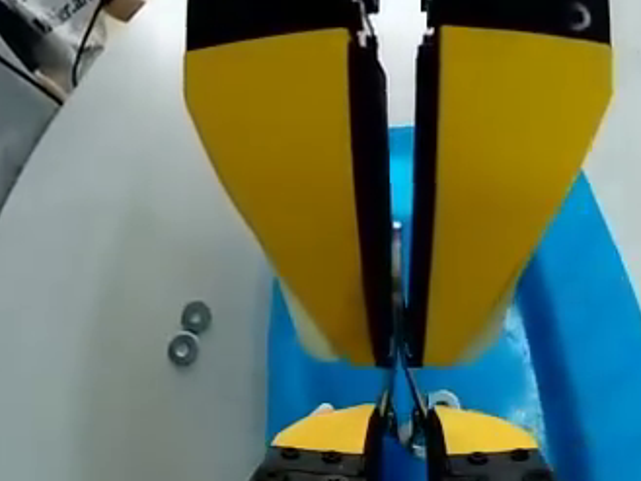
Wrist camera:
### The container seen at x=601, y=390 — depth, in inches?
Roughly 4.7 in.

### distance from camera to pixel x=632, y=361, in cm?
Roughly 10.3 cm.

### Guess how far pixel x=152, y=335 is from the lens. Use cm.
Roughly 18.4 cm.

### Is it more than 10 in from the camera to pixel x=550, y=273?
No.

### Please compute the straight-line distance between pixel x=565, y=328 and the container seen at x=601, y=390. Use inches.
Roughly 1.4 in.

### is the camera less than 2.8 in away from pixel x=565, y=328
No.

